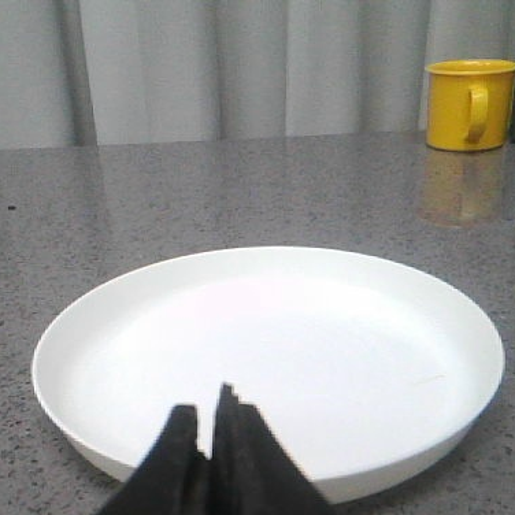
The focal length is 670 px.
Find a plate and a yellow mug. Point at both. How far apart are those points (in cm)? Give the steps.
Plate: pixel (367, 362), depth ≈ 28.2 cm
Yellow mug: pixel (470, 89), depth ≈ 55.8 cm
Offset across the image ≈ 24.6 cm
Depth offset = 55.8 − 28.2 = 27.6 cm
Distance = √(offset across the image² + depth offset²) = √(24.6² + 27.6²) = 37.0 cm
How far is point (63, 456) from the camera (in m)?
0.241
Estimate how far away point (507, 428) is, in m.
0.240
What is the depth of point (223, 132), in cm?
71.1
